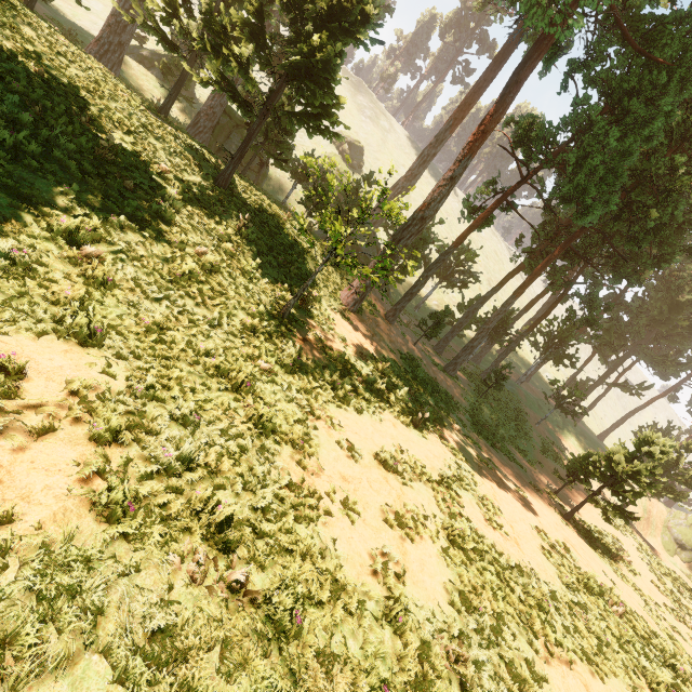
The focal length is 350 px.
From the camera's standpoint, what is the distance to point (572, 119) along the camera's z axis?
17875 millimetres

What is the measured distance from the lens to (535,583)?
27.7 ft

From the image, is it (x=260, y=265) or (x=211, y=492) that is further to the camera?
(x=260, y=265)

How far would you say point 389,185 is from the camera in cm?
5641

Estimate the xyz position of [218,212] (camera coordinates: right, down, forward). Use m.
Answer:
(-4.73, -4.97, 12.89)

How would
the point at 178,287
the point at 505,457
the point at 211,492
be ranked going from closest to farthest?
the point at 211,492 → the point at 178,287 → the point at 505,457

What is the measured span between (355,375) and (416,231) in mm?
8412

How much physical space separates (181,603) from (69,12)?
169 feet

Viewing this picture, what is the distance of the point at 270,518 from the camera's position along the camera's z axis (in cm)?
494

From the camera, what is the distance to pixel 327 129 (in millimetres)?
15336

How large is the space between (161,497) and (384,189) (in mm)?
9457

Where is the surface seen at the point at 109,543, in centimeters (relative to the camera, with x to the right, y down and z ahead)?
(-240, 201, 352)

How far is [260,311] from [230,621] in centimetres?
795

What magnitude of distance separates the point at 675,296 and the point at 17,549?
53500mm

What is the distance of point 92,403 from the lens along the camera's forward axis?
4656mm

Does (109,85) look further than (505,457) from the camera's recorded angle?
No

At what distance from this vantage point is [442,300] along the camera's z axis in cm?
4831

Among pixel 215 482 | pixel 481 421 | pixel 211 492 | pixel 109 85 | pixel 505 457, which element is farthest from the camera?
pixel 481 421

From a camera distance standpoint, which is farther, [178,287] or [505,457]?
[505,457]

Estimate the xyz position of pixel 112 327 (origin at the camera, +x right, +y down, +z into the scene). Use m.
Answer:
(-4.30, -0.35, 6.39)

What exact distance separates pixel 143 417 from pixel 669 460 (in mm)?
39065

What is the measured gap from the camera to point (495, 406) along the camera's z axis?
96.8 ft

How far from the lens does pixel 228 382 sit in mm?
7508
